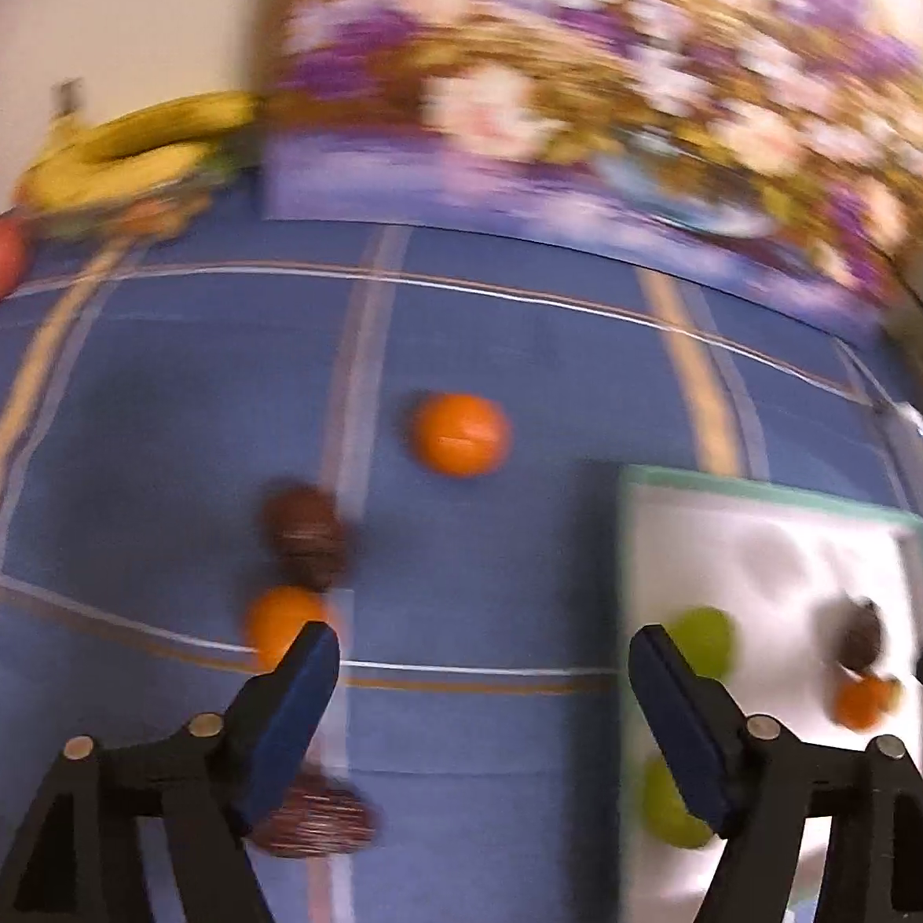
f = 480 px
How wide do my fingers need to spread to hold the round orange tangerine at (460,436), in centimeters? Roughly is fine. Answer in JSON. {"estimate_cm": 4}
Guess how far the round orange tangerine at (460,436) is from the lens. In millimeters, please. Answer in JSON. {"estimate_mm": 207}
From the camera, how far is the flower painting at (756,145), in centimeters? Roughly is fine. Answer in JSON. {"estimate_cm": 24}
